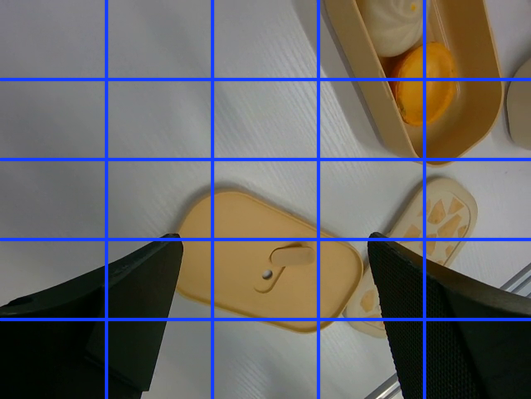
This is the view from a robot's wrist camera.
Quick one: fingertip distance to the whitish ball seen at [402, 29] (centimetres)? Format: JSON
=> {"estimate_cm": 18.8}
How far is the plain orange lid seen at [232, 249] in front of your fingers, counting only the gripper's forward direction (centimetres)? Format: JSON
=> {"estimate_cm": 6.2}
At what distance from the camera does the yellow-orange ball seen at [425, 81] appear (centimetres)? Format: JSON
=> {"estimate_cm": 26.0}
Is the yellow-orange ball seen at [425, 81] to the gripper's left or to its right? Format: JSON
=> {"estimate": "right"}
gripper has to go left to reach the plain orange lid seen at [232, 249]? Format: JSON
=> {"estimate": true}
